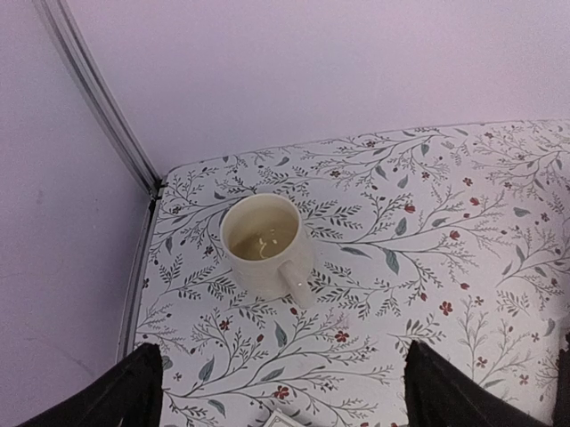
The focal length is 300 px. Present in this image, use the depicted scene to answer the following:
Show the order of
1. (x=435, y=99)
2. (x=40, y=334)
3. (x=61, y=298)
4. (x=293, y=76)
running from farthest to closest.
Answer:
(x=435, y=99) → (x=293, y=76) → (x=61, y=298) → (x=40, y=334)

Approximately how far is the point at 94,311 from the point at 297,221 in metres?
0.309

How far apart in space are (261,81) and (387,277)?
0.327m

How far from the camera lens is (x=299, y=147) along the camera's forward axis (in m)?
0.516

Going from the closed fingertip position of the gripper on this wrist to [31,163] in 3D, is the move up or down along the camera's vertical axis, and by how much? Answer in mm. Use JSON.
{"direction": "up", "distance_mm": 108}

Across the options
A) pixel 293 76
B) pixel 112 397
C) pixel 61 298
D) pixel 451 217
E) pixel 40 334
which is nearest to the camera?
pixel 112 397

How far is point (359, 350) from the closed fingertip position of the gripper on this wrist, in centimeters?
24.4

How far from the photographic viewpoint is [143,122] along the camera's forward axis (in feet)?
1.514

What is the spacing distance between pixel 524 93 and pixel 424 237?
1.275ft

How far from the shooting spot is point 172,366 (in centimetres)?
31.6

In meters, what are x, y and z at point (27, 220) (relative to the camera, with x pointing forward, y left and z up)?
(0.265, 0.294, -0.012)

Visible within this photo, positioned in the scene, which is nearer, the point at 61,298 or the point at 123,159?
the point at 61,298

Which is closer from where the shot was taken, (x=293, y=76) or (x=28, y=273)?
(x=28, y=273)

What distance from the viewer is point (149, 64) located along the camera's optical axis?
1.264ft

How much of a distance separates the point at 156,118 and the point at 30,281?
1.045 ft

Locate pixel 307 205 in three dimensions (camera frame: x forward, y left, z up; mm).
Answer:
(435, -36, 6)

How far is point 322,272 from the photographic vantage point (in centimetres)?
36.6

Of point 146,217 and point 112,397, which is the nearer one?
point 112,397

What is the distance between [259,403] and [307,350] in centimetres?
8.0

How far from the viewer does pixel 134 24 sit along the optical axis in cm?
33.4

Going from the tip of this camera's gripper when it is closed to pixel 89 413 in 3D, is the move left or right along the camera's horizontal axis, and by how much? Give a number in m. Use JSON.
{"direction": "left", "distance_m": 0.046}

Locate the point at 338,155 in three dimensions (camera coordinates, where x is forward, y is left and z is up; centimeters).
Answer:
(48.9, -9.3, 9.0)

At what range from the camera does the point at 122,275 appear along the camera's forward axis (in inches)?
17.15

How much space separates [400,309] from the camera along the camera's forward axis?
1.045 ft

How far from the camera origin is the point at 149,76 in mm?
399

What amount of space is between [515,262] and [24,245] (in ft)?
1.975

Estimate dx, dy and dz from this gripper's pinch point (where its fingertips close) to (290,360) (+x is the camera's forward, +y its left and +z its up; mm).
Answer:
(211, -9, -113)
